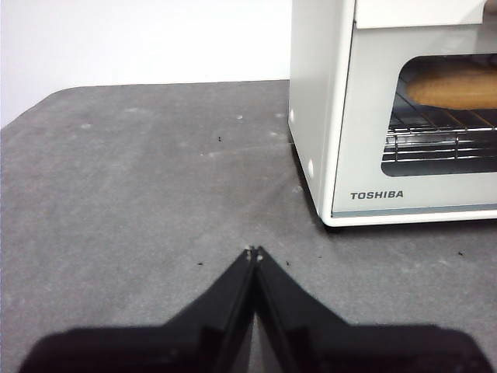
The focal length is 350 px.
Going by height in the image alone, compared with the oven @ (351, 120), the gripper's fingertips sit lower.
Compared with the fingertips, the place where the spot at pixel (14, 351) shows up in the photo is lower.
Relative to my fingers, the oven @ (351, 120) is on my right.
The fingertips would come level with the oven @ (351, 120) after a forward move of 13.4 centimeters.
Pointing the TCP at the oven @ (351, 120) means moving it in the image up.
